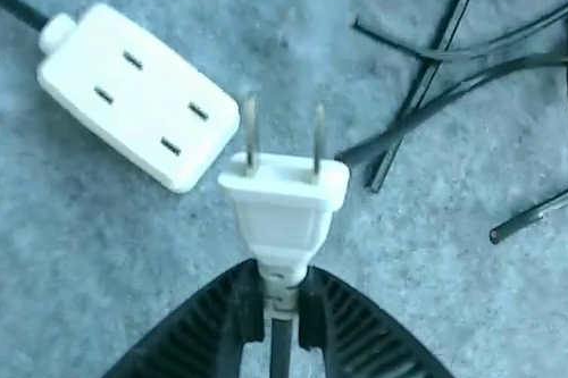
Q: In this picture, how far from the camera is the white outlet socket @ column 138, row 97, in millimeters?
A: 136 millimeters
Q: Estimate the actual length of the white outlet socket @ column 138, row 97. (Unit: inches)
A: 2.2 inches
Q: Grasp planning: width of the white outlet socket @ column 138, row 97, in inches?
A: 1.2 inches
